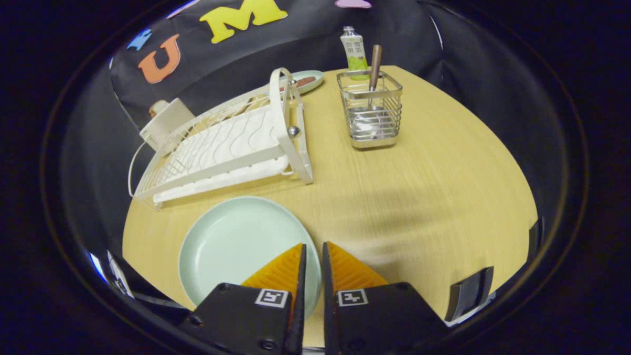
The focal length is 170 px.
- Looking at this photo, what's the depth of the pale green plate at (233, 245) (m)?
- about 0.184 m
- I'd like to know the distance between the worktop at (421, 195) and the pale green plate at (233, 245). In m, please.
- about 0.251 m
- I'd like the distance from the camera to pixel (302, 169). In m, please.
- about 0.205 m
- Depth of the worktop at (421, 195) from the viewer (m)?
- about 0.179 m
- Of pixel (279, 176) and pixel (388, 236), which sits deeper in the scene?
- pixel (279, 176)
- Depth estimate for pixel (343, 259), please. In m, please.
- about 0.108 m
- Is pixel (429, 190) at less than 0.4 m from the camera? Write 1 for yes and 0 for no.
- 1
